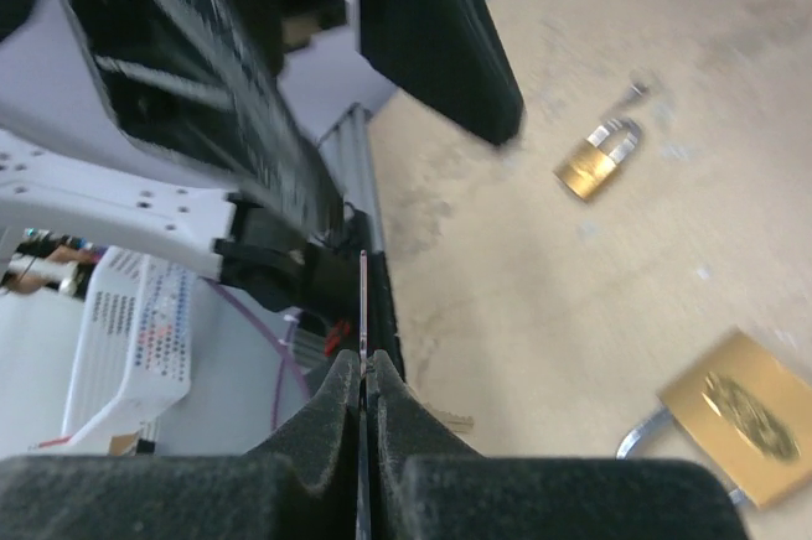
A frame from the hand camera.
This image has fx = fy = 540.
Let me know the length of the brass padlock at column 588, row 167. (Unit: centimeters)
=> 5.9
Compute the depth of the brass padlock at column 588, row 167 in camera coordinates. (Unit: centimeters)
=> 36.5
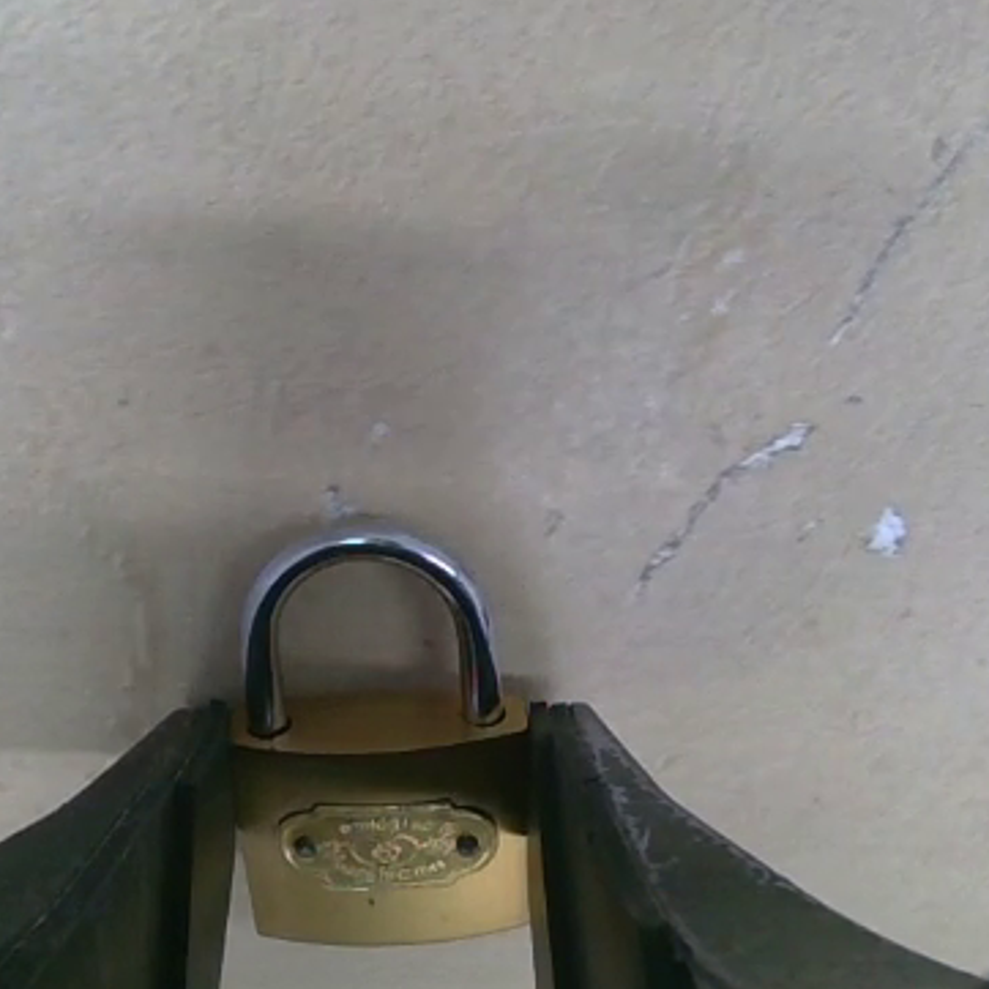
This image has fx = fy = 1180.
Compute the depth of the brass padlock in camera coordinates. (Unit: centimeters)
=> 13.9
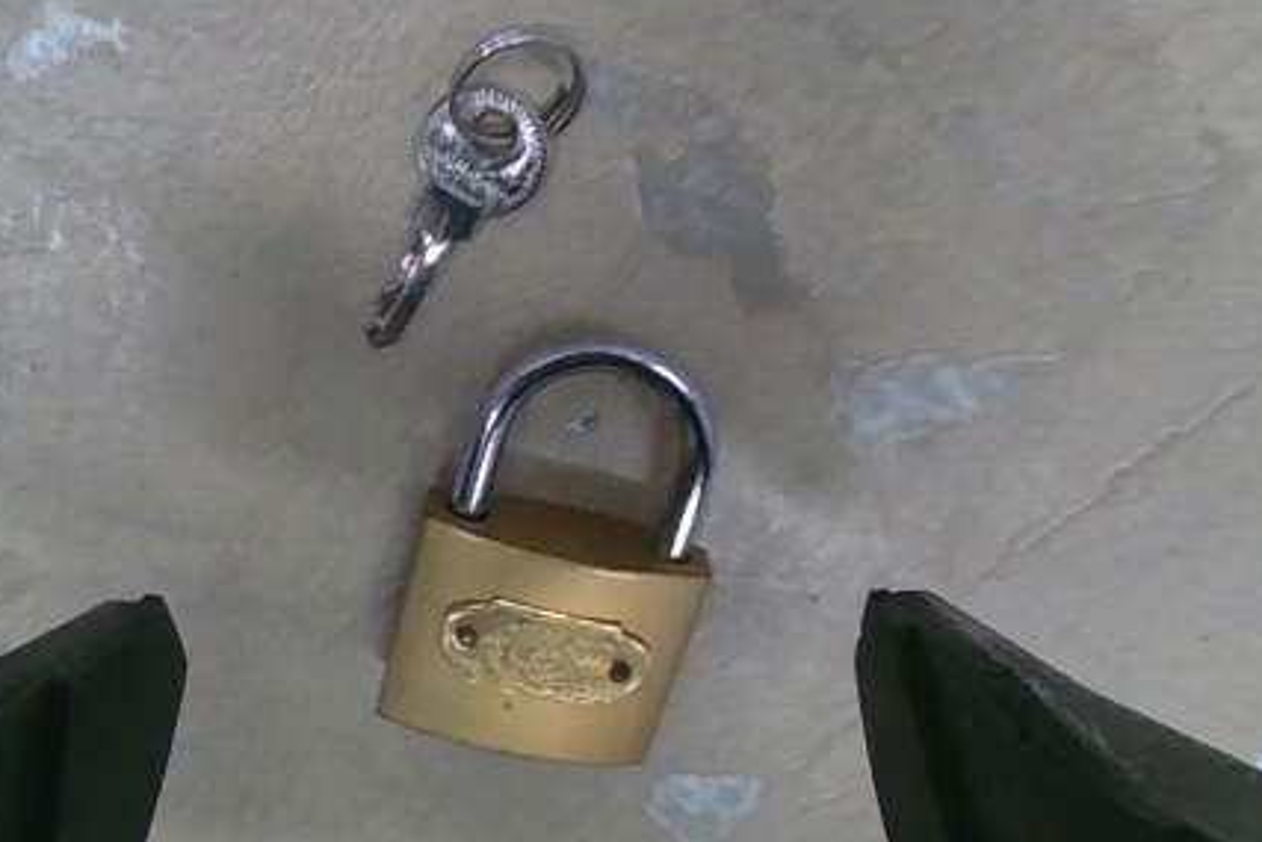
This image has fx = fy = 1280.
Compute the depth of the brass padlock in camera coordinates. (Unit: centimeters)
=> 15.7
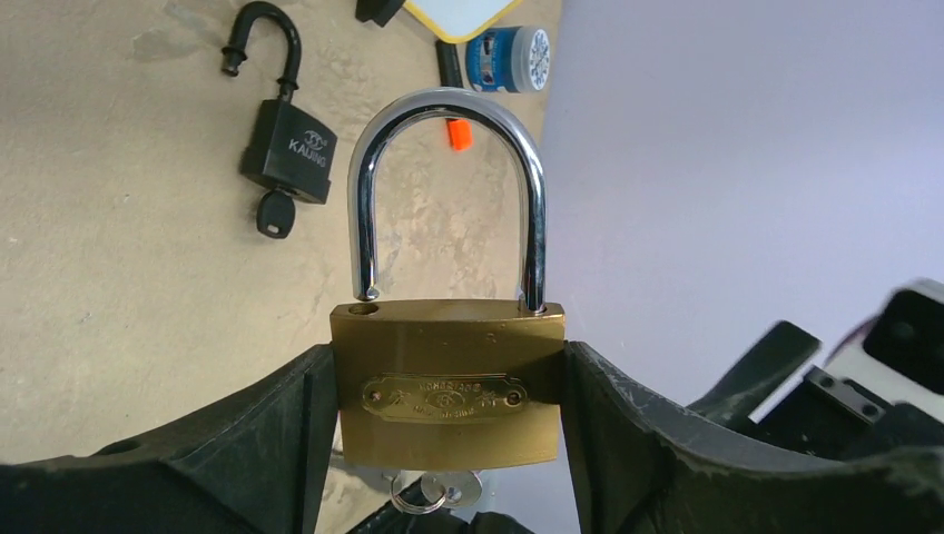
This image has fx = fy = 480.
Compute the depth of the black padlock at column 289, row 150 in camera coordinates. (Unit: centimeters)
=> 28.1
